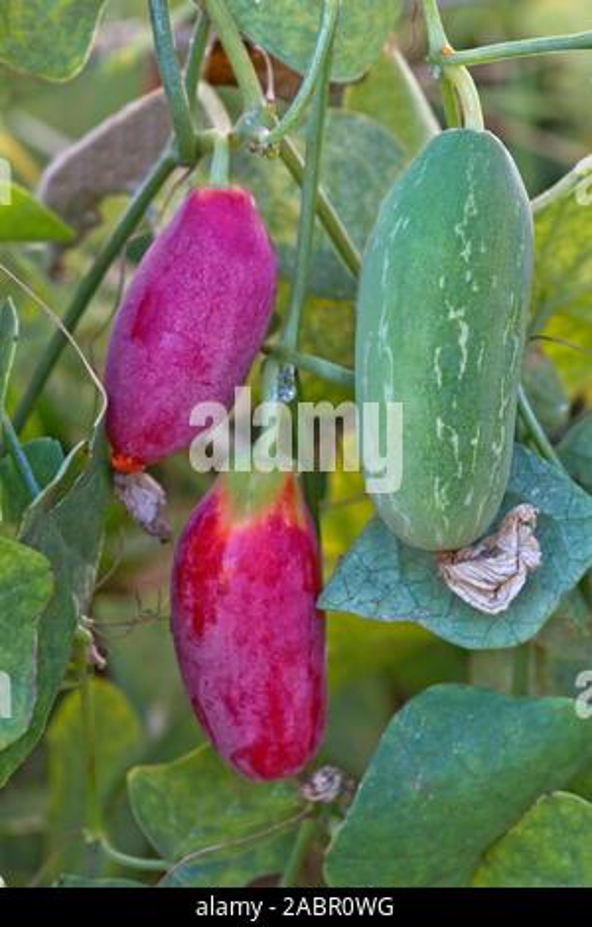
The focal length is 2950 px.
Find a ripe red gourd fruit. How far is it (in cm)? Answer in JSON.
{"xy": [251, 624], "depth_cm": 41.0}
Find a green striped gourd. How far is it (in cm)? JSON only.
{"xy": [446, 334], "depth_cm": 39.1}
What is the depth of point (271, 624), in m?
0.411
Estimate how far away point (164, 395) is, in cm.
41.4
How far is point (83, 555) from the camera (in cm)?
42.6
